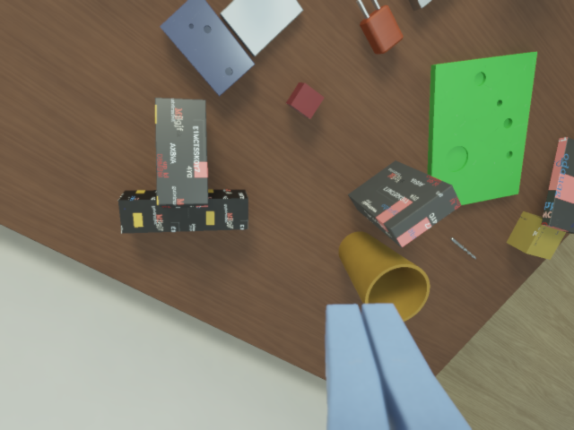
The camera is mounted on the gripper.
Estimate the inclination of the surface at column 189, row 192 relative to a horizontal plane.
Roughly 23°.
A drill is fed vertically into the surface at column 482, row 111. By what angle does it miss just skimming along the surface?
Roughly 90°.
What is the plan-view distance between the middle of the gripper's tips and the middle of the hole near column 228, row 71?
Roughly 3 inches.
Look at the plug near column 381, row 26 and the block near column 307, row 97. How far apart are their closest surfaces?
Roughly 3 inches.
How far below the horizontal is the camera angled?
Roughly 66°.
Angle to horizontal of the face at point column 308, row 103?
Roughly 0°.
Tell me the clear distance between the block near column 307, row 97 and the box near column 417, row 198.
Roughly 4 inches.
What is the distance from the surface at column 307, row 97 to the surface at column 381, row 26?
Roughly 4 inches.
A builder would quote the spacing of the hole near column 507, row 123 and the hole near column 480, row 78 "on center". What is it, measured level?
Roughly 3 inches.
